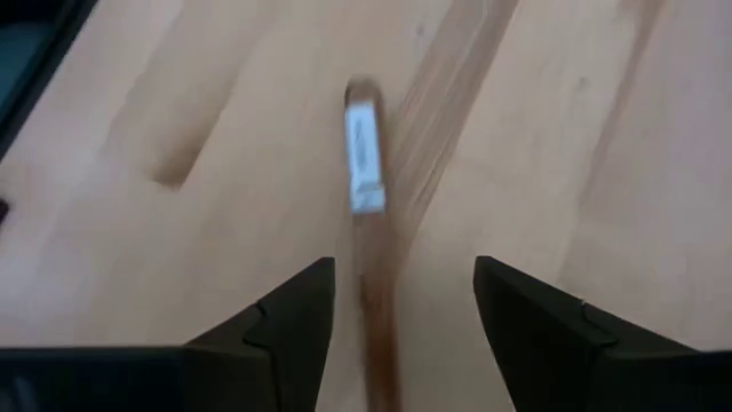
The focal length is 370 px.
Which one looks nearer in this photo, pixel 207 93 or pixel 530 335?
pixel 530 335

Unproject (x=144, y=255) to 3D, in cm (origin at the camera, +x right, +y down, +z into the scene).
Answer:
(-10.7, 2.3, 17.5)

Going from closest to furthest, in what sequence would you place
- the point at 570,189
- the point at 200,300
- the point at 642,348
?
the point at 642,348, the point at 570,189, the point at 200,300

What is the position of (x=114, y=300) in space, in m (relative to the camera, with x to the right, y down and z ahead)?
(-0.120, 0.044, 0.173)

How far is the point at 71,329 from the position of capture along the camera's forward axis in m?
0.174

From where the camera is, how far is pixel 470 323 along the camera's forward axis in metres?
0.141

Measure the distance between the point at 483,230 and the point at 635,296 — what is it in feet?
0.189

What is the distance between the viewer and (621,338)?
0.060m

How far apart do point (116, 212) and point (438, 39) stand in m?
0.177

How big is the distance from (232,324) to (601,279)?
0.427ft

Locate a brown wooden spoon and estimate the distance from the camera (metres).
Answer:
(368, 218), 0.156 metres

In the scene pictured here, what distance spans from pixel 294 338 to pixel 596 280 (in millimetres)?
119

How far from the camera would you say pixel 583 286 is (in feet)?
0.446

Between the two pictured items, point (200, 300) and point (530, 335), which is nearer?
point (530, 335)

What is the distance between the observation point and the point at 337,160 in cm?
16.6

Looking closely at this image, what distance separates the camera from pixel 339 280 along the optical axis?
154 millimetres

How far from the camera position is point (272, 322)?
0.218 ft

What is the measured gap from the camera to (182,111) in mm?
188
